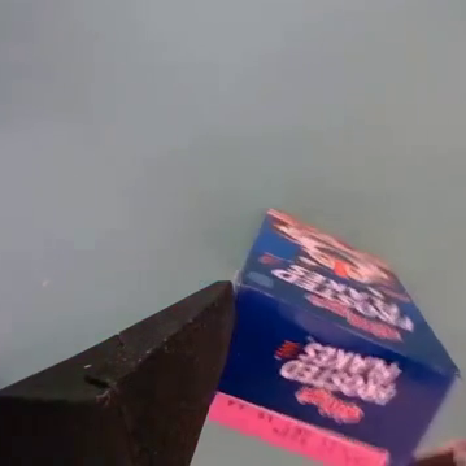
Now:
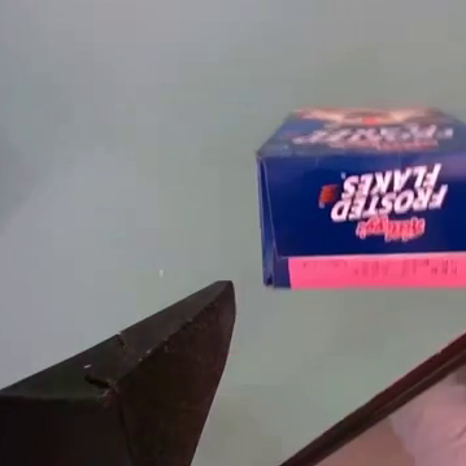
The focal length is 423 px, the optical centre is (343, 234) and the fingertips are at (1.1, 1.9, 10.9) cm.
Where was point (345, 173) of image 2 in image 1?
[312, 337]
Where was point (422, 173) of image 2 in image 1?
[379, 365]
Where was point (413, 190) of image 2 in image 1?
[364, 378]
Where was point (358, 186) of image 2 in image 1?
[319, 354]
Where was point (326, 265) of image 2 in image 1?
[251, 412]
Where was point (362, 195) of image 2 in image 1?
[318, 363]
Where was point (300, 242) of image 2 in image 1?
[242, 382]
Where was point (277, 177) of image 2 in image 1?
[251, 313]
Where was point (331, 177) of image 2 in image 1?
[298, 335]
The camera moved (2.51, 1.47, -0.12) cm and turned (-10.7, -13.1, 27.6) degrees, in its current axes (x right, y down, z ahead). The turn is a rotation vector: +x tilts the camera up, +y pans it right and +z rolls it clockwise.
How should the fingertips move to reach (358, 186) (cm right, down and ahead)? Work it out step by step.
Match in image 1: (319, 354)
Lens distortion: small
Without the rotation = (319, 354) rotated by (10.7, 13.1, -27.6) degrees = (452, 251)
Disparity in x = 452 - 358 = 94 px
Pixels from centre = 452 - 343 = 109 px
Depth = (focal length * move right - pixels from centre * move ahead) / disparity = (423 * 2.51 - 109 * (-0.12)) / 94 = (1061.73 - (-13.08)) / 94 = 1074.81 / 94 = 11.4 cm
Right of the camera = (x - centre x) * depth / focal length = (358 - 343) * 11.4 / 423 = 0.4 cm
Down from the camera = (y - centre y) * depth / focal length = (186 - 234) * 11.4 / 423 = -1.3 cm
From the fingertips = (right, down, depth) - fingertips = (0.4, -1.3, 11.4) - (1.1, 1.9, 10.9) = (-0.7, -3.2, 0.5) cm
Between the fingers? no
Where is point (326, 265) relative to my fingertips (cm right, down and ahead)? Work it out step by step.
Match in image 1: (251, 412)
Lens distortion: small
Without the rotation = (251, 412) rotated by (10.7, 13.1, -27.6) degrees = (417, 325)
Disparity in x = 417 - 326 = 91 px
Pixels from centre = 417 - 343 = 74 px
Depth = (focal length * move right - pixels from centre * move ahead) / disparity = (423 * 2.51 - 74 * (-0.12)) / 91 = (1061.73 - (-8.88)) / 91 = 1070.61 / 91 = 11.8 cm
Right of the camera = (x - centre x) * depth / focal length = (326 - 343) * 11.8 / 423 = -0.5 cm
Down from the camera = (y - centre y) * depth / focal length = (265 - 234) * 11.8 / 423 = 0.9 cm
From the fingertips = (right, down, depth) - fingertips = (-0.5, 0.9, 11.8) - (1.1, 1.9, 10.9) = (-1.6, -1.0, 0.9) cm
Between the fingers? maybe
